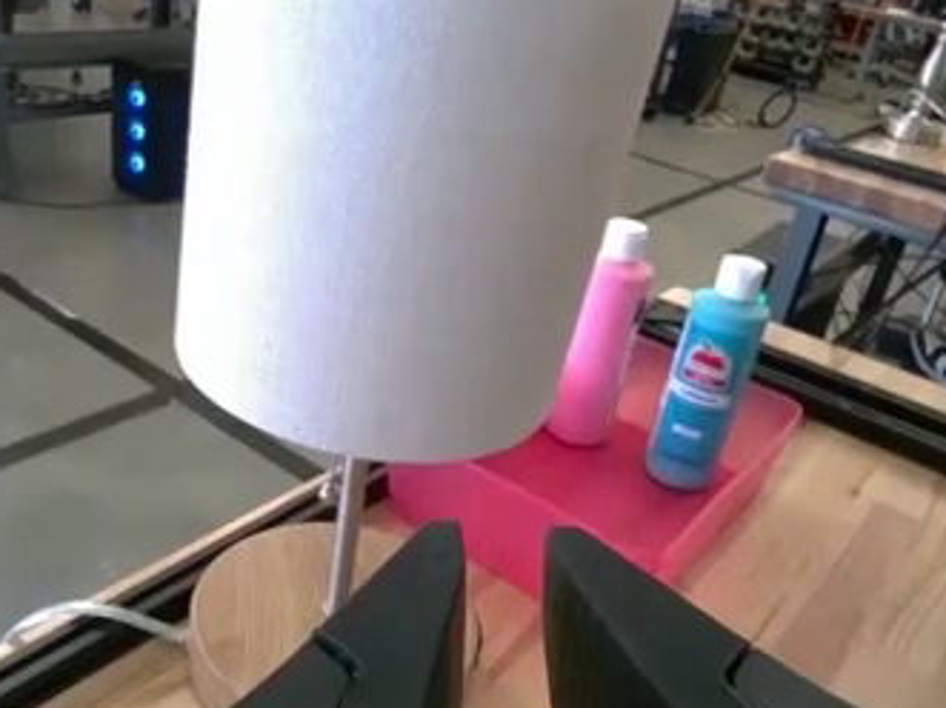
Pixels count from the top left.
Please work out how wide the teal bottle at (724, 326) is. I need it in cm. 4.8 cm
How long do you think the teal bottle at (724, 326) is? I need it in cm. 16.3 cm
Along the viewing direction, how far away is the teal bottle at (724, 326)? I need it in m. 0.594 m
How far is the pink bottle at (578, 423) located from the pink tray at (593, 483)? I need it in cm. 5.3 cm
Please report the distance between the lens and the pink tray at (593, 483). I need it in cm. 64.8 cm
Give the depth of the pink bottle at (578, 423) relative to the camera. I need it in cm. 68.1 cm
